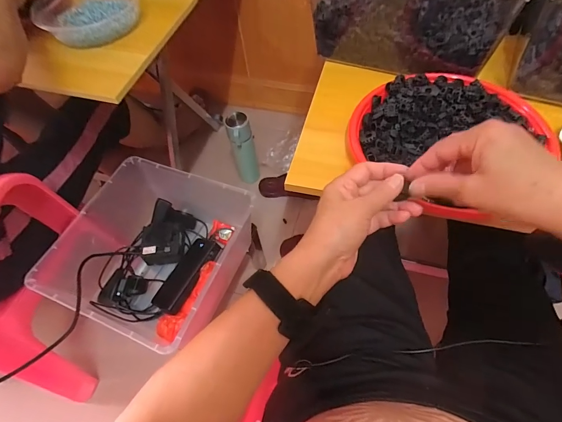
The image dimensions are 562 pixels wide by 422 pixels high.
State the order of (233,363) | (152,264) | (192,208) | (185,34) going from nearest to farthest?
(233,363) < (152,264) < (192,208) < (185,34)

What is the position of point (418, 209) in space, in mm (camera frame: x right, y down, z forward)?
(132, -2, 318)

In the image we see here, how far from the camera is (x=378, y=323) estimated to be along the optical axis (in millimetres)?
406

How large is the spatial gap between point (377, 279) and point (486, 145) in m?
0.241

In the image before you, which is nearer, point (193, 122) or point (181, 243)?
point (181, 243)

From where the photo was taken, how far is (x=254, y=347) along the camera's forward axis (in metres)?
0.271

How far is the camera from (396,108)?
0.430 m

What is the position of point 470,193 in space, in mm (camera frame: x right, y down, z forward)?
(149, -14, 259)

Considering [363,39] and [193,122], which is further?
[193,122]

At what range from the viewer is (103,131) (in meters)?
0.710

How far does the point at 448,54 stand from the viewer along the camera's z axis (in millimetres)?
475

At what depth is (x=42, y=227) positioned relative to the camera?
1.948 feet

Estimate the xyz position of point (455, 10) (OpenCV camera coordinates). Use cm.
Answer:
(29.1, -33.3, 55.1)

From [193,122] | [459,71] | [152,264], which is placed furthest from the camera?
[193,122]

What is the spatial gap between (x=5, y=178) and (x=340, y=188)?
1.634 ft

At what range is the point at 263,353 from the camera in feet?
0.901

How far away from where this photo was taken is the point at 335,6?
0.507 metres

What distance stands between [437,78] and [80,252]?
2.227ft

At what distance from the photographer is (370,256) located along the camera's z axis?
1.513 ft

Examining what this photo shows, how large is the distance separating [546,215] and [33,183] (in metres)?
0.672

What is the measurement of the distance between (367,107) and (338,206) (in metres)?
0.228

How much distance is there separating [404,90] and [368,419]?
381 millimetres

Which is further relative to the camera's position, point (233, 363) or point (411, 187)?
point (411, 187)
